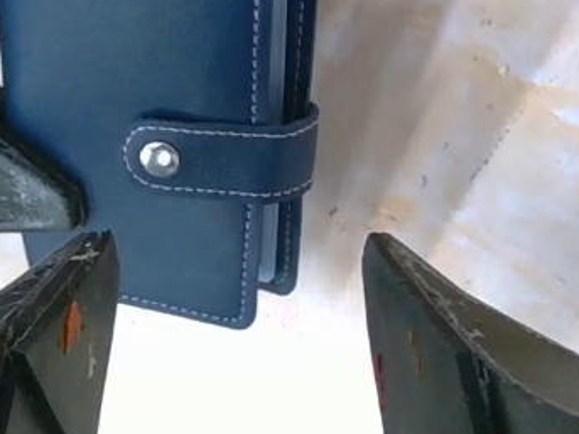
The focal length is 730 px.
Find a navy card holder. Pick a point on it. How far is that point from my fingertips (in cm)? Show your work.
Where the fingertips would meet: pixel (234, 248), depth ~ 14.9 cm
Navy card holder: pixel (156, 10), depth ~ 16.5 cm
Ahead = object depth - fingertip depth = 16.5 - 14.9 = 1.6 cm
Right of the fingertips ~ -1.8 cm
Down from the fingertips ~ -5.1 cm
Straight-line distance = sqrt(ahead**2 + right**2 + down**2) = sqrt(1.6**2 + (-1.8)**2 + (-5.1)**2) = 5.6 cm
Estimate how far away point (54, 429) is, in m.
0.102
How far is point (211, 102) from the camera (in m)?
0.170
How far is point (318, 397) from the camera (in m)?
0.233
